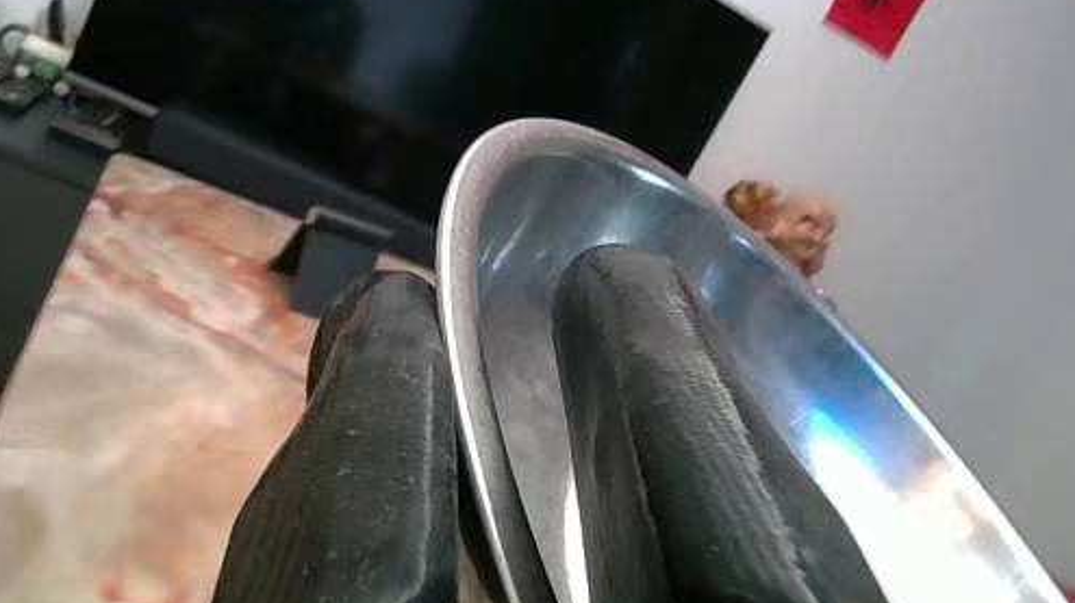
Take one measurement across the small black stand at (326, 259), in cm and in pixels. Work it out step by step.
True span: about 8.7 cm
Edge pixels: (292, 307), (355, 219)
Span in the image = sqrt((355 - 292)^2 + (307 - 219)^2) = 108 px
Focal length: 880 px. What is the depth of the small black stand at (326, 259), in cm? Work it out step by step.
Distance from the camera = focal length * true span / span in the image = 880 * 8.7 / 108 = 70.9 cm
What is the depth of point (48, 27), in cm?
140.6
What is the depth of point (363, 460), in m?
0.06
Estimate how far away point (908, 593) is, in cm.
19.5
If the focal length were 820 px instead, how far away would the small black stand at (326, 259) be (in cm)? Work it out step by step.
Distance from the camera = focal length * true span / span in the image = 820 * 8.7 / 108 = 66.1 cm
